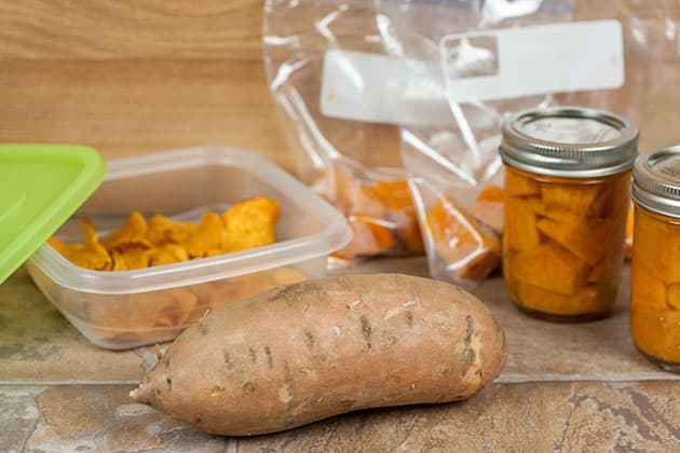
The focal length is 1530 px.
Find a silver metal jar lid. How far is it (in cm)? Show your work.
Position in the image: (569, 141)
Opposite edges: (503, 139), (637, 145)
Apparent size = √((637 − 503)² + (145 − 139)²) = 134 px
Real size ≈ 7.0 cm
Distance from the camera = focal length × real size ÷ apparent size = 1530 × 7.0 ÷ 134 = 79.9 cm
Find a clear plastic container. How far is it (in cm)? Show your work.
Position in the image: (185, 280)
Opposite edges: (42, 290), (321, 200)
Apparent size = √((321 − 42)² + (290 − 200)²) = 293 px
Real size ≈ 15.8 cm
Distance from the camera = focal length × real size ÷ apparent size = 1530 × 15.8 ÷ 293 = 82.5 cm
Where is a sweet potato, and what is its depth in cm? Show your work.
Position in the image: (325, 355)
Opposite edges: (131, 394), (500, 329)
Apparent size = √((500 − 131)² + (394 − 329)²) = 375 px
Real size ≈ 17.8 cm
Distance from the camera = focal length × real size ÷ apparent size = 1530 × 17.8 ÷ 375 = 72.6 cm
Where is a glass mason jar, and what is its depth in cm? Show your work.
Position in the image: (565, 210)
Opposite edges: (560, 320), (571, 107)
Apparent size = √((571 − 560)² + (320 − 107)²) = 213 px
Real size ≈ 11.4 cm
Distance from the camera = focal length × real size ÷ apparent size = 1530 × 11.4 ÷ 213 = 81.9 cm
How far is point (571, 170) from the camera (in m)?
0.789
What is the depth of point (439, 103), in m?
0.942
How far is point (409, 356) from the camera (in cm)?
72.9
